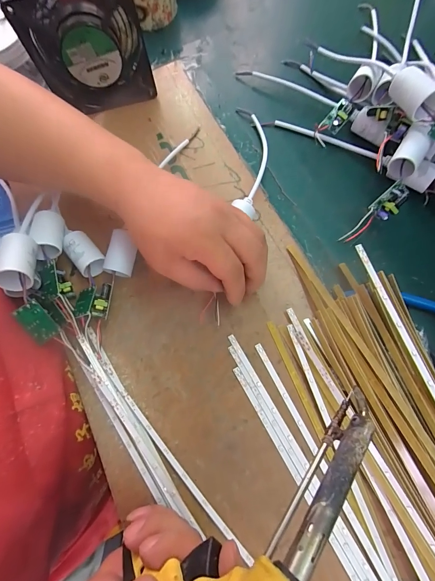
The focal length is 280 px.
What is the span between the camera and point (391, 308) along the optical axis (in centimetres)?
24.6

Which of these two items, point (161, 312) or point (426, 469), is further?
point (161, 312)

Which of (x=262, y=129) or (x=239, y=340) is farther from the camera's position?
(x=262, y=129)

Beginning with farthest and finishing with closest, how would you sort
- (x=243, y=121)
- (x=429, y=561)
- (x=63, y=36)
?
1. (x=243, y=121)
2. (x=63, y=36)
3. (x=429, y=561)

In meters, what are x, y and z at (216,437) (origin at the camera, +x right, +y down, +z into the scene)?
(-0.001, 0.132, 0.256)

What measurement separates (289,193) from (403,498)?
11.69 inches

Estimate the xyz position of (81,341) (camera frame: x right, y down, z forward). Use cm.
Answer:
(-12.7, 4.8, 26.6)

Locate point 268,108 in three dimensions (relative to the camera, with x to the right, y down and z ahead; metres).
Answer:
(0.065, -0.233, 0.365)

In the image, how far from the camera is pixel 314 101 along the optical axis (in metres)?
0.35

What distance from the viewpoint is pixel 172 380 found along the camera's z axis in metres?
0.27

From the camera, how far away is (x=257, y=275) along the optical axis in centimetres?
25.8

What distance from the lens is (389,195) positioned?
28.2 cm

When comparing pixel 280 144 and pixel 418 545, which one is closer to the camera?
pixel 418 545

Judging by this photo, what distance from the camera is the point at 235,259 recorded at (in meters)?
0.23

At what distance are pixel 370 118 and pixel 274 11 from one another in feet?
0.80

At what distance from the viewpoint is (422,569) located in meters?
0.21

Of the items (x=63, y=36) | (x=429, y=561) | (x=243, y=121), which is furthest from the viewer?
(x=243, y=121)

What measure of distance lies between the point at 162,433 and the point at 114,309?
0.13 meters

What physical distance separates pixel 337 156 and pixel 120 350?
12.86 inches

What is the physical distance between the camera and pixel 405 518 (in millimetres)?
216

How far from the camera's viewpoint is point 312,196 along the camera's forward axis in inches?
12.72

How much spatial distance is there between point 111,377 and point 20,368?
0.07 m

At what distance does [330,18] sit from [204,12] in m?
0.18
